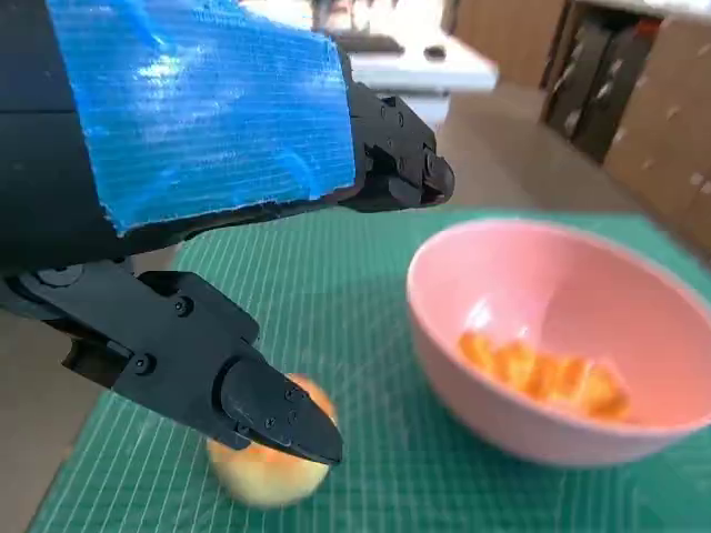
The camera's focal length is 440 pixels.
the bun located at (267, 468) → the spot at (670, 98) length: 244.6 cm
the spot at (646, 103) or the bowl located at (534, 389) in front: the bowl located at (534, 389)
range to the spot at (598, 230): 55.6 cm
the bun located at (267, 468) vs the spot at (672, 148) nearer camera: the bun located at (267, 468)
